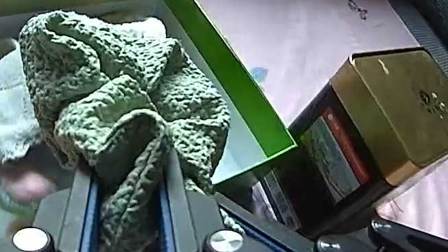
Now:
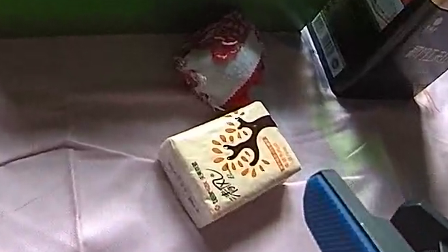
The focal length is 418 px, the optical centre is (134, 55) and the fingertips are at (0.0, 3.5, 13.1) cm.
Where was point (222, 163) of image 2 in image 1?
out of view
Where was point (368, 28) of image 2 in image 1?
[321, 197]
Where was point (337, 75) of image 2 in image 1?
[293, 232]
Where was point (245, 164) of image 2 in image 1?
out of view
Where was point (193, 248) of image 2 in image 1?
out of view
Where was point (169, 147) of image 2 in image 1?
out of view
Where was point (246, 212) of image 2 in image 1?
out of view
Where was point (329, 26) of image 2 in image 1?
[282, 184]
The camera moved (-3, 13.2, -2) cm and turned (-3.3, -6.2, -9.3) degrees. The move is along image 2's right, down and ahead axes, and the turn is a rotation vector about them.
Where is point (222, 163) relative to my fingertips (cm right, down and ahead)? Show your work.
Match in image 1: out of view, so can't triangulate
Depth ≈ 21.9 cm
Right of the camera ≈ 4.8 cm
Down from the camera ≈ 5.9 cm
Offset = (right, down, depth) − fingertips = (4.8, 5.9, 21.9) − (0.0, 3.5, 13.1) = (4.8, 2.4, 8.8) cm
Would the fingertips close on that exact spot? no
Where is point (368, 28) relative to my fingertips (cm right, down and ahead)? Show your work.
Match in image 1: (321, 197)
Lens distortion: too large to triangulate
Depth ≈ 28.5 cm
Right of the camera ≈ 17.9 cm
Down from the camera ≈ -2.1 cm
Offset = (right, down, depth) − fingertips = (17.9, -2.1, 28.5) − (0.0, 3.5, 13.1) = (17.9, -5.6, 15.4) cm
Would the fingertips close on that exact spot? no
